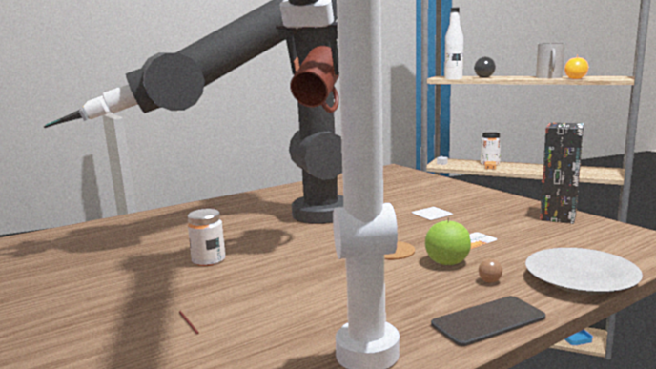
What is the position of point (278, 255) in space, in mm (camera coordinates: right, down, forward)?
(-94, 136, 1086)

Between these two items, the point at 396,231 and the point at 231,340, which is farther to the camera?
the point at 231,340

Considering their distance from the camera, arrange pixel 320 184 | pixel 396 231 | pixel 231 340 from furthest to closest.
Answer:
pixel 320 184 > pixel 231 340 > pixel 396 231

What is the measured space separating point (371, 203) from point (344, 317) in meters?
0.253

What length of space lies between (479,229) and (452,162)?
0.898m

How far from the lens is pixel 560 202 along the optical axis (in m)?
1.179

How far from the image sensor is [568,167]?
115.4 centimetres

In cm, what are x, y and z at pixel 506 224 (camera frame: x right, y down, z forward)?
(38.7, 8.7, 119.5)

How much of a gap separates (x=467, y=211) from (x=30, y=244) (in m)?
0.954

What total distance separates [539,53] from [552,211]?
79.3 centimetres

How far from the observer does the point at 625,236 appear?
42.89 inches

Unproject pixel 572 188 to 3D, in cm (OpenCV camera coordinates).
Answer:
(51.7, 0.8, 116.1)

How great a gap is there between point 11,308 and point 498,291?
774 mm

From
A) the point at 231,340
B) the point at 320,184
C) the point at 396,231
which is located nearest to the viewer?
the point at 396,231

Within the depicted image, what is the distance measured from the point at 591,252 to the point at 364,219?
0.536 meters

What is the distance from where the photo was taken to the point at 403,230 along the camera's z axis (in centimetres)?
119.0

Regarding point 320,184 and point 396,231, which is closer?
point 396,231

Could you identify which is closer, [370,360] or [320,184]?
[370,360]

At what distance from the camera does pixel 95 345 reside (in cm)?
79.0

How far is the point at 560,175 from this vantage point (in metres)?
1.166

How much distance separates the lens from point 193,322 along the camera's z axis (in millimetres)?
839

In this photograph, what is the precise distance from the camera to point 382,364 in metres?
0.682

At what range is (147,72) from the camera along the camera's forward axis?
1.027 metres
